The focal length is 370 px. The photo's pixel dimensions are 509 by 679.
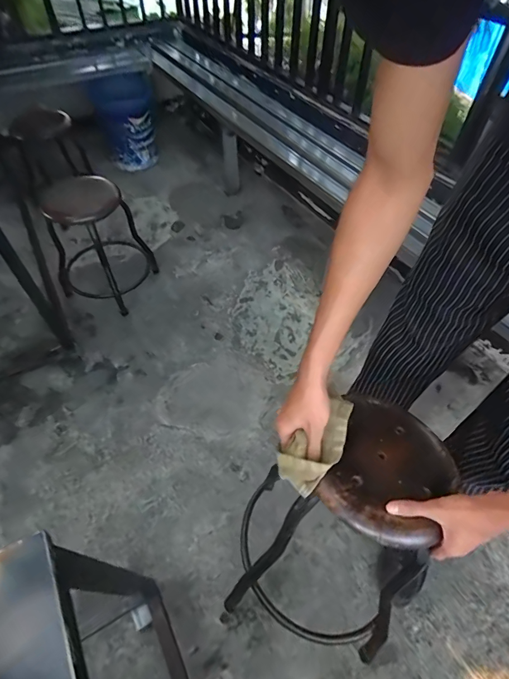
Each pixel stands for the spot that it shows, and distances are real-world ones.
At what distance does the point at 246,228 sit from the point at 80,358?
97.0 cm

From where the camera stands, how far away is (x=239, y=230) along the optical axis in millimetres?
1776

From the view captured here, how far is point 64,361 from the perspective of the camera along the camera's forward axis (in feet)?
4.07

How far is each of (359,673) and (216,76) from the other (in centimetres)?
256.4

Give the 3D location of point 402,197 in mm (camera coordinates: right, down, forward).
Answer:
(154, -148, 387)

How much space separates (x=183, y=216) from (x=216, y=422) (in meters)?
1.11

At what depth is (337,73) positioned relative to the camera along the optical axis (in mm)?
1421

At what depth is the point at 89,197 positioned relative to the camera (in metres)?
1.15

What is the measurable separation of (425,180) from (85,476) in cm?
108.0

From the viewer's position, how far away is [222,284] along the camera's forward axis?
4.985 ft

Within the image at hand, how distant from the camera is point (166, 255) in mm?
1595

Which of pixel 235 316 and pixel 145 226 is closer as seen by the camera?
pixel 235 316

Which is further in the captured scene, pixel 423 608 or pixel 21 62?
pixel 21 62

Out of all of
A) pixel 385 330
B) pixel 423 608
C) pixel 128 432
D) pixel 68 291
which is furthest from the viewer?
pixel 68 291

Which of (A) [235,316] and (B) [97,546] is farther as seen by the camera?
(A) [235,316]

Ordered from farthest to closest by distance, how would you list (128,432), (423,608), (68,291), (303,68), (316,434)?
1. (303,68)
2. (68,291)
3. (128,432)
4. (423,608)
5. (316,434)

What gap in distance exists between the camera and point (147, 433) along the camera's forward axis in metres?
1.13

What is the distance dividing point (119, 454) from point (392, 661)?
0.84m

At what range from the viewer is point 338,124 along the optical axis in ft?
4.88

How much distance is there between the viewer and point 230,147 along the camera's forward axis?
174.5cm

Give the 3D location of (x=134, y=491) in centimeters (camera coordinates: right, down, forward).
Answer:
(-33.5, 42.3, 103.1)

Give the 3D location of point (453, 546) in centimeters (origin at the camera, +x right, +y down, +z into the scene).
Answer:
(25.0, 26.1, 46.7)

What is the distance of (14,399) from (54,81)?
1.44 metres
